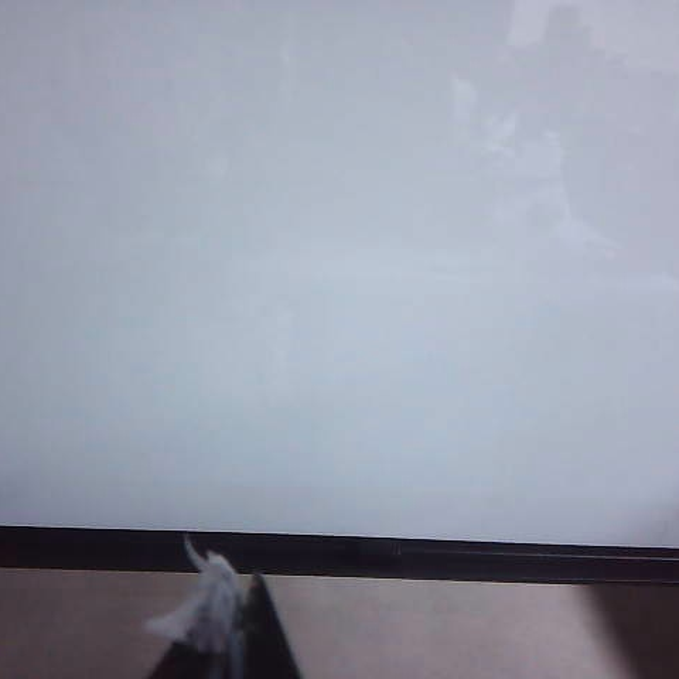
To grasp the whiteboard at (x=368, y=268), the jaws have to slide right.
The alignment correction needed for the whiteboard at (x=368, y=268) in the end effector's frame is 5 centimeters to the right and 7 centimeters down.
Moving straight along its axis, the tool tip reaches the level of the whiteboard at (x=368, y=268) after 30 centimeters.
